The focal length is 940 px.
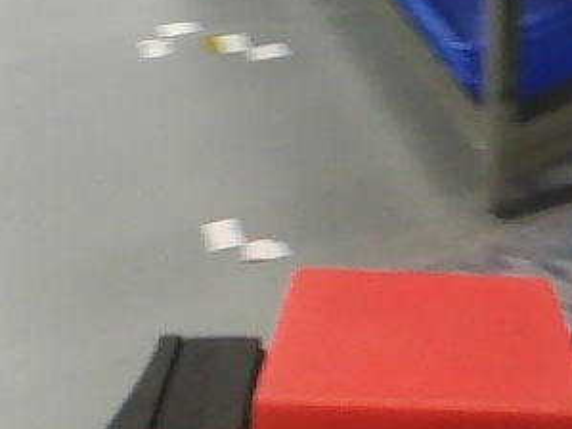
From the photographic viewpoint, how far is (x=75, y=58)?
193.4 cm

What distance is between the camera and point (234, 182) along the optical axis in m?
1.635

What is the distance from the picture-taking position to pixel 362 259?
4.841ft

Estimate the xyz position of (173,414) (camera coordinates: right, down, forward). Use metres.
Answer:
(-0.011, 0.020, 0.099)

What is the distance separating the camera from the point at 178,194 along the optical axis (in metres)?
1.626

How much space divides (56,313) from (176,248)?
0.199m

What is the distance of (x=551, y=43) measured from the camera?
1.364 meters

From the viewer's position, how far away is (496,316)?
0.104 meters

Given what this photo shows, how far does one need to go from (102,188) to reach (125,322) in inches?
11.94

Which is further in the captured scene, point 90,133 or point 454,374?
point 90,133

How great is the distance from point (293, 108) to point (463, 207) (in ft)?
1.335

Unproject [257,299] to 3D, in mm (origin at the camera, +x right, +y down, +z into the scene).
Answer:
(-41, 126, 1446)

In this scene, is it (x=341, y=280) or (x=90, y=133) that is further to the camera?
(x=90, y=133)

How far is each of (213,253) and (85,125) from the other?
424 millimetres

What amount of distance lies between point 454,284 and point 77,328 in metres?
1.382

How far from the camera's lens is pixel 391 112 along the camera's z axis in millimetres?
1716

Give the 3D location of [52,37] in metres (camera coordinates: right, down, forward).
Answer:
(-0.471, -0.364, 1.994)

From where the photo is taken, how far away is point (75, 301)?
1.483m

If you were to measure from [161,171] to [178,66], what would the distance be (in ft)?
1.004

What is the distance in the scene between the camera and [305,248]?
1510 mm
